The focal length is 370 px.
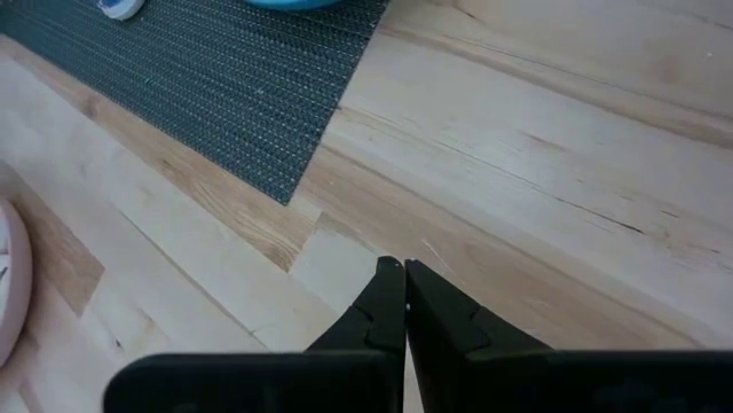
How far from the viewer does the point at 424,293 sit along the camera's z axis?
0.08m

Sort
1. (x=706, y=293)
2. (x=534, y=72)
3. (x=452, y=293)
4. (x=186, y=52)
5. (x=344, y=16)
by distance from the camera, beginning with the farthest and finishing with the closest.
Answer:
(x=186, y=52)
(x=344, y=16)
(x=534, y=72)
(x=706, y=293)
(x=452, y=293)

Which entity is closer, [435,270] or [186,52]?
[435,270]

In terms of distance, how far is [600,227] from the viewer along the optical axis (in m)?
0.16

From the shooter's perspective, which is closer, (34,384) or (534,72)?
(534,72)

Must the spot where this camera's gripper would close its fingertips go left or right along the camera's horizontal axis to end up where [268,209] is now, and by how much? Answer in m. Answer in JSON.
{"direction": "left", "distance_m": 0.072}

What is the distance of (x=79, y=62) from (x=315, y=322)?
33.5 cm

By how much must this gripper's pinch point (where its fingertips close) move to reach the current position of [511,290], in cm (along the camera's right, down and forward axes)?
(5.7, 1.9, 6.4)

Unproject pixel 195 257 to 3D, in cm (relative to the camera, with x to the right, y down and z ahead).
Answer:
(-11.5, 3.2, 25.0)

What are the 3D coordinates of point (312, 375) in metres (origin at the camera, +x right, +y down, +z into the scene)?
(-0.005, 0.016, 0.035)

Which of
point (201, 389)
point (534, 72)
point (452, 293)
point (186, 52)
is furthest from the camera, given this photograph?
point (186, 52)

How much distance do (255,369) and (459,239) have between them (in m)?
0.16

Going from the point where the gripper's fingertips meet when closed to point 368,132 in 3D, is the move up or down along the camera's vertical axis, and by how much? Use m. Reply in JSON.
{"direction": "up", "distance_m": 0.063}

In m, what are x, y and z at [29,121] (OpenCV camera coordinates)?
(-0.327, -0.086, 0.356)

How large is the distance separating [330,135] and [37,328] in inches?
11.64

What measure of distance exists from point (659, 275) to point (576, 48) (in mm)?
111

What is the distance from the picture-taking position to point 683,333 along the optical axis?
148 mm

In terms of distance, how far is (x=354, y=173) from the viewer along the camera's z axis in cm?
21.4

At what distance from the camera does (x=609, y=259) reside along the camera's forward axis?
0.528 feet

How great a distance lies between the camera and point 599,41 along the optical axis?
0.575ft

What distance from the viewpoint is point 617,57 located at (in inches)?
6.75

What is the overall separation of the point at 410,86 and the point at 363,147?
43mm

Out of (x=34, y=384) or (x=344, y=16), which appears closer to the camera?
(x=344, y=16)

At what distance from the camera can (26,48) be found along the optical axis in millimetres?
378

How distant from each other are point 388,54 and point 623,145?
0.13 meters

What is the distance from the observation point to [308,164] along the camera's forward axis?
227mm

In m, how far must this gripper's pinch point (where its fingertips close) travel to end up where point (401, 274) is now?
0.01
